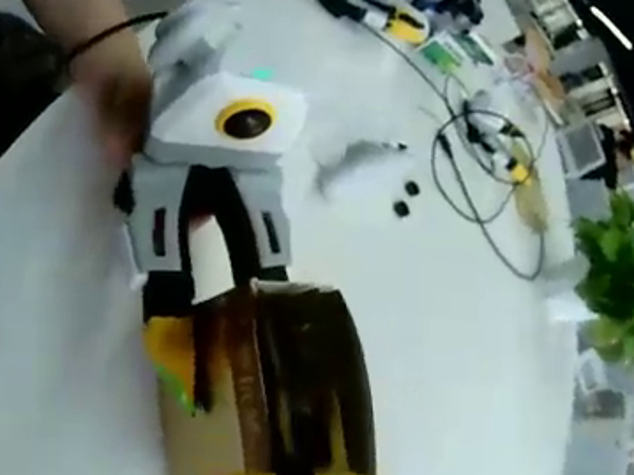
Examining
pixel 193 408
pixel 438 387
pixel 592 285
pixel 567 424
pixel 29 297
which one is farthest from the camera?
pixel 567 424

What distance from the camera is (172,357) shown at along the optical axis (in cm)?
15.3

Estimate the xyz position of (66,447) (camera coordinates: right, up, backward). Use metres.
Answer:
(-0.161, -0.129, -0.172)

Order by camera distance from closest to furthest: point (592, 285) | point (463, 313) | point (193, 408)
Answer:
point (193, 408)
point (463, 313)
point (592, 285)

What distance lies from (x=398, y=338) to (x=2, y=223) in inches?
14.99

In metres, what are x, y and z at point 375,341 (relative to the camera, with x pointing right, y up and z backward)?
(0.060, -0.104, -0.366)

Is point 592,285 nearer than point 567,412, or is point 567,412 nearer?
point 592,285

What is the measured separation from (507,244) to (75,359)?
0.70 m

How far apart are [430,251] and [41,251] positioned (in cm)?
42.4

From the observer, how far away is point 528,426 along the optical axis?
1.904 feet

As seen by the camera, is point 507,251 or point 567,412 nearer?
point 507,251

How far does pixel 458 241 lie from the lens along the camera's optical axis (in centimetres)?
52.8

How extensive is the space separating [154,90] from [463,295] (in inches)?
18.35

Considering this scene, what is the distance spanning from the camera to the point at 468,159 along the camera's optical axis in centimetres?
63.6

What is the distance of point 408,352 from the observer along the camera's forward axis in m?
0.40

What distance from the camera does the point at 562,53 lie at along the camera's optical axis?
4.78 metres

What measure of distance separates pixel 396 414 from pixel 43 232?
14.44 inches

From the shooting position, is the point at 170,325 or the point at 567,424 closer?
the point at 170,325

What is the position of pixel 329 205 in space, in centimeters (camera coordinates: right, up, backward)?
(1.3, 3.2, -37.7)

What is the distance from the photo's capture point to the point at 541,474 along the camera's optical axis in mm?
605

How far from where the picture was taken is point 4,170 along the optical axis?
0.639 feet

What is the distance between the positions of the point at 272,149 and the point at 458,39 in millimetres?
610

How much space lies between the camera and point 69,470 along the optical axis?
16.8cm
